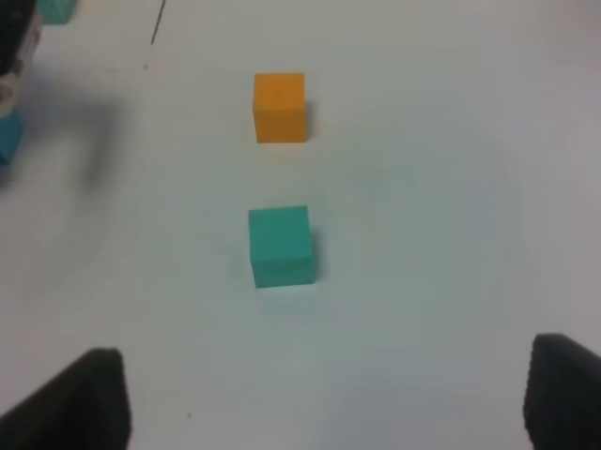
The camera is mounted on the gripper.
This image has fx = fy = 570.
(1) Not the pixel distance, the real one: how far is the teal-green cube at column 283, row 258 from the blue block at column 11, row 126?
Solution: 0.265 metres
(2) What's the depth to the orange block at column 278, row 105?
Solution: 0.441 metres
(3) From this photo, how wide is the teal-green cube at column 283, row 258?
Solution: 0.040 metres
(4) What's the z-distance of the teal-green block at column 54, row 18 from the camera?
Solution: 0.562 metres
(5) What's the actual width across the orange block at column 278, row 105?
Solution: 0.040 metres
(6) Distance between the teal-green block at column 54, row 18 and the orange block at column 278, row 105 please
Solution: 0.276 metres
